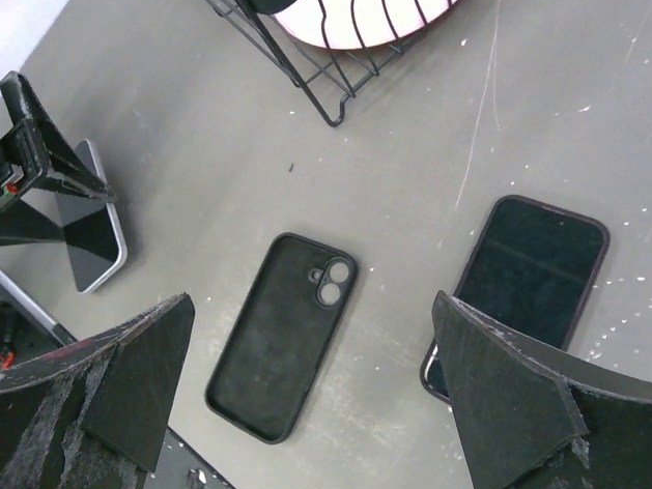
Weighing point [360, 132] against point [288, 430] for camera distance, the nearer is point [288, 430].
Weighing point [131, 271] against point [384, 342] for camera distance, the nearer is point [384, 342].
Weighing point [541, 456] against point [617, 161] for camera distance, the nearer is point [541, 456].
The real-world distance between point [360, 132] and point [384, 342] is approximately 0.177 meters.
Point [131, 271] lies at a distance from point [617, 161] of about 0.408 meters.
